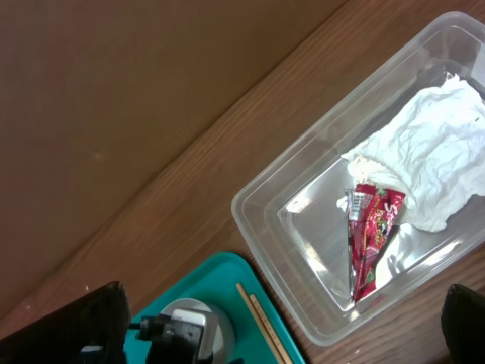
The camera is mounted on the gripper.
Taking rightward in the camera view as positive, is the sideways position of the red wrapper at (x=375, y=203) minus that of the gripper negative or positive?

positive

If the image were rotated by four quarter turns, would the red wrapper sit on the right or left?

right

